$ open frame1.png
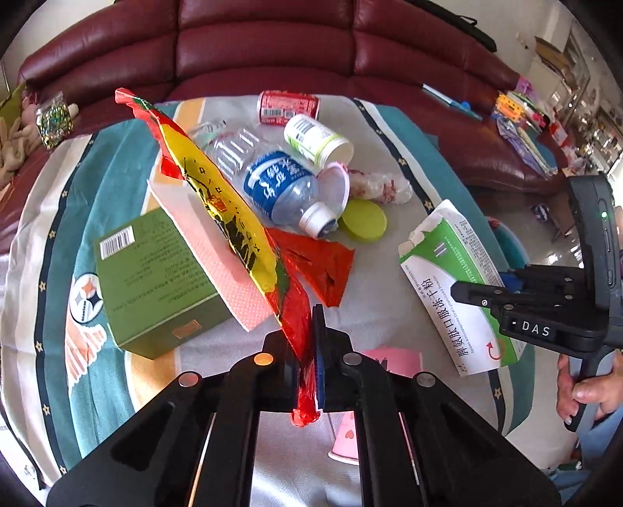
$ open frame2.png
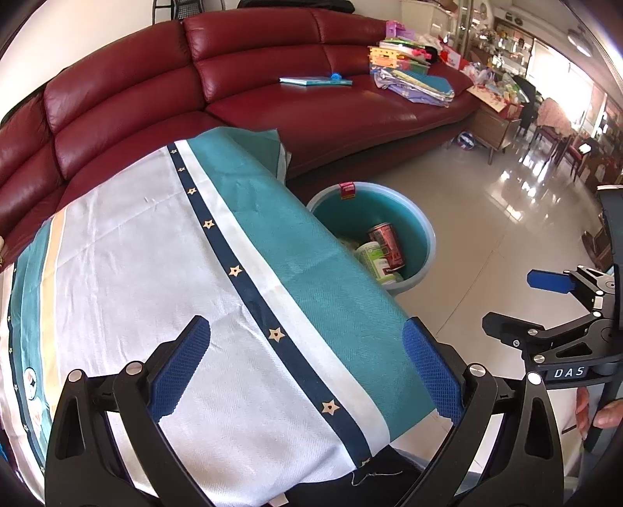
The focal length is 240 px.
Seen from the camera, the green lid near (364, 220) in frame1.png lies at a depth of 25.6 cm.
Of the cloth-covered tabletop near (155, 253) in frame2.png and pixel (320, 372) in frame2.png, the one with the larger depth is the cloth-covered tabletop near (155, 253) in frame2.png.
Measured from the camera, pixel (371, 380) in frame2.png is 20.0 cm away.
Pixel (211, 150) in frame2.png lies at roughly 42.5 cm from the camera.
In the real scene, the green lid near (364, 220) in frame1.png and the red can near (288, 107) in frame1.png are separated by 20.9 cm, point to point.
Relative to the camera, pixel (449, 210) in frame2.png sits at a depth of 103.1 cm.
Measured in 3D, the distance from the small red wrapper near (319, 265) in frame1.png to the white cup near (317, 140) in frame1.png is 16.3 cm.
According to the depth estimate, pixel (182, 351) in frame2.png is 8.0 cm from the camera.
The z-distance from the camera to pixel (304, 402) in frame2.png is 18.8 cm.
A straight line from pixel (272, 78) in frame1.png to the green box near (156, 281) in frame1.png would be 75.2 cm long.
